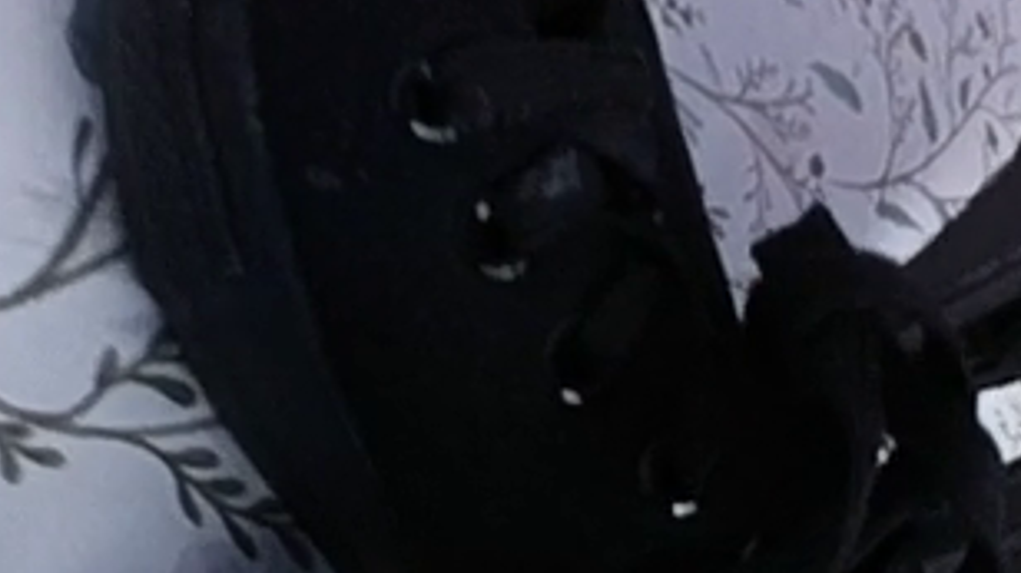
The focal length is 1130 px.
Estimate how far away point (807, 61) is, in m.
0.27
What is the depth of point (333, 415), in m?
0.12
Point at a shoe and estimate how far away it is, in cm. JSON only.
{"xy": [644, 528], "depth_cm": 12.3}
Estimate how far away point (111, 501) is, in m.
0.13
